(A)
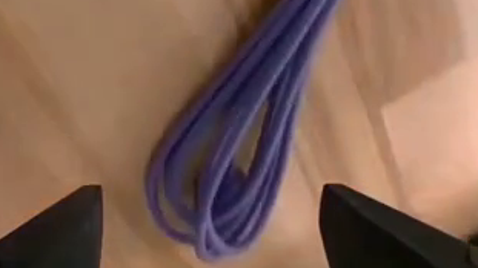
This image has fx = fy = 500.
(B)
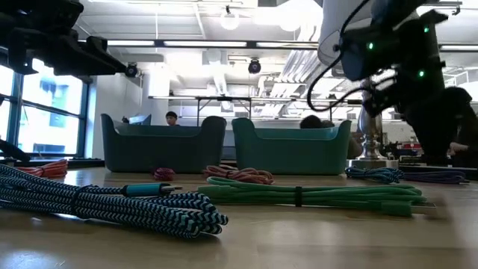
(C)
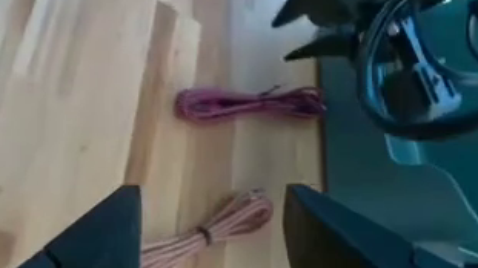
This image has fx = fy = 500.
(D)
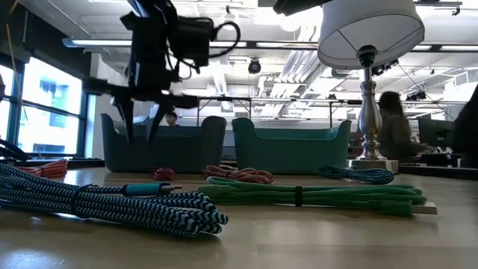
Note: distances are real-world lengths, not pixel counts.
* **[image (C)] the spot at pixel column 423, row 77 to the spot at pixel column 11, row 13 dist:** 25 cm
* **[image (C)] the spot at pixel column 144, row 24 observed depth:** 37 cm
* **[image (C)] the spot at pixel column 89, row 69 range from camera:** 32 cm
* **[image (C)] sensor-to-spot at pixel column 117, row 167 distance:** 31 cm
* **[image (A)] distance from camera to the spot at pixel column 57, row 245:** 7 cm
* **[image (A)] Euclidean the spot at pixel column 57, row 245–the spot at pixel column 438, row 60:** 13 cm
